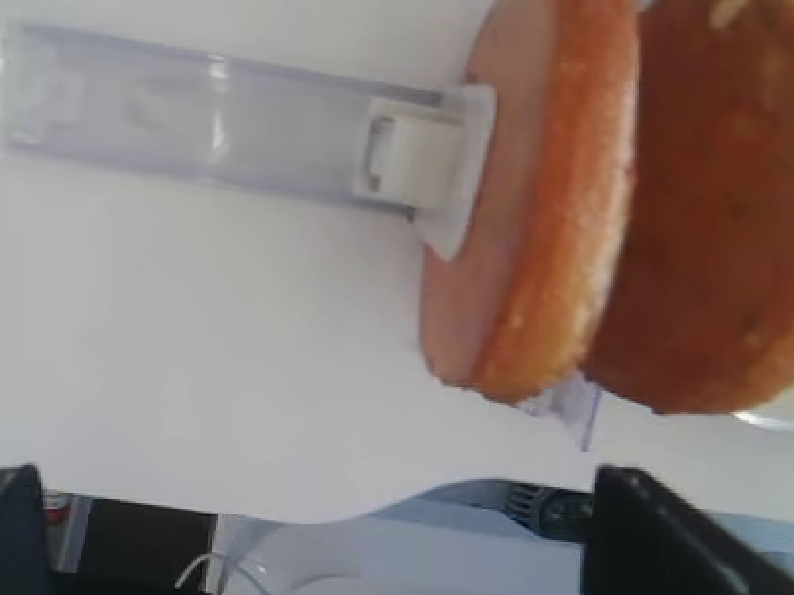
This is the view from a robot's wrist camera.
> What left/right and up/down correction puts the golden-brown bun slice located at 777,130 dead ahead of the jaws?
Right 86 mm and up 31 mm
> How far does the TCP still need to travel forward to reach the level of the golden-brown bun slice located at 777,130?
Approximately 74 mm
